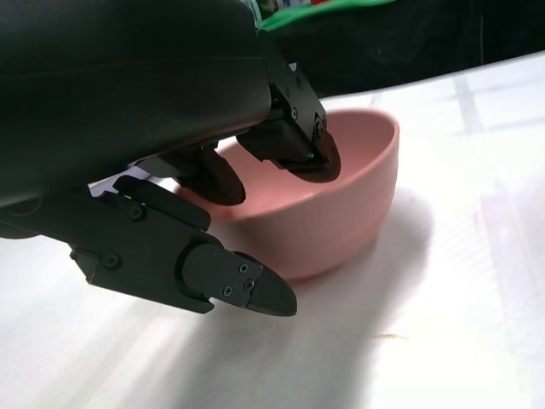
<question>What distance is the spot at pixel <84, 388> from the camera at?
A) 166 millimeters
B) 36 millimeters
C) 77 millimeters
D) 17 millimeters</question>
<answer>A)</answer>
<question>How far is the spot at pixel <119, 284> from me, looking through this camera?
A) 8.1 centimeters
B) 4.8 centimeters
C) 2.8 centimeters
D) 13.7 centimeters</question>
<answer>A)</answer>
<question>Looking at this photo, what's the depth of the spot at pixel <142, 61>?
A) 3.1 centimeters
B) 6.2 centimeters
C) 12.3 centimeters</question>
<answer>B)</answer>
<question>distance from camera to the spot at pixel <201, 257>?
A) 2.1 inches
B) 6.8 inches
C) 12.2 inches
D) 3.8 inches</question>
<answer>D)</answer>
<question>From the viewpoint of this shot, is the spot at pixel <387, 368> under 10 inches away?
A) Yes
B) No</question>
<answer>A)</answer>
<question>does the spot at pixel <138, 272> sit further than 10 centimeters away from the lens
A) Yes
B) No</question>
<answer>B)</answer>
